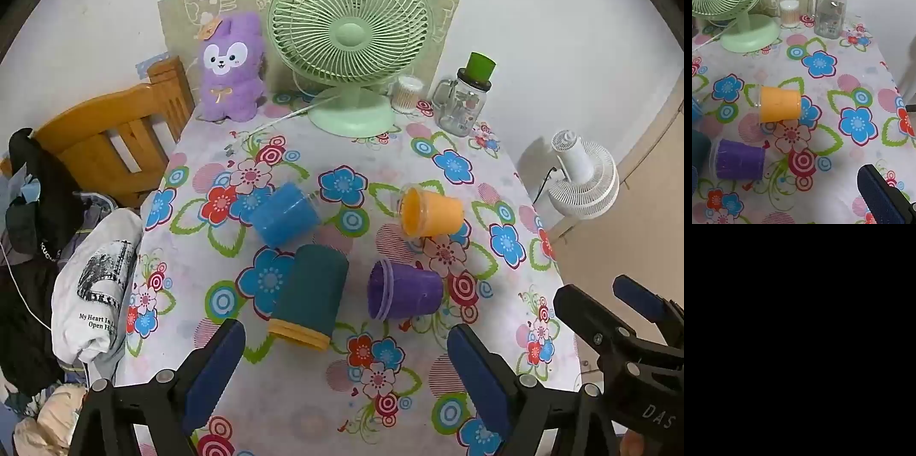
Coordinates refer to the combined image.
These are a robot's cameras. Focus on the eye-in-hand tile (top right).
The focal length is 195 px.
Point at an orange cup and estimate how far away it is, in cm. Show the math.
Location: (780, 104)
Endpoints: (778, 87), (778, 121)
Apparent size = 121 − 87 = 34 px
Physical size ≈ 5.9 cm
Distance from the camera = focal length × physical size ÷ apparent size = 195 × 5.9 ÷ 34 = 33.8 cm
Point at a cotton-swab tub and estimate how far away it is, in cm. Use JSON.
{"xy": [789, 13], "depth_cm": 49.2}
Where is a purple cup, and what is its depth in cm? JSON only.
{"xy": [741, 160], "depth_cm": 27.6}
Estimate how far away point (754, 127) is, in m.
0.370
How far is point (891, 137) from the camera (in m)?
0.329
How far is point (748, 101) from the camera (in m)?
0.404
